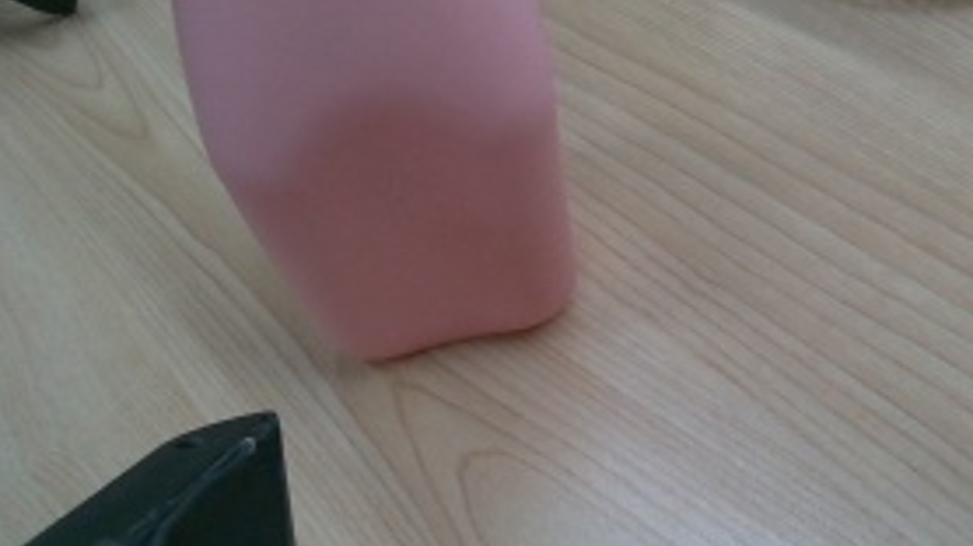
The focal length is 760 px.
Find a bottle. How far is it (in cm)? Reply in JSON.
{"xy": [383, 152], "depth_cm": 13.9}
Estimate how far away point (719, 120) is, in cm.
23.1
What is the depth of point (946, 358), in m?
0.180
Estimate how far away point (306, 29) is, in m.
0.122
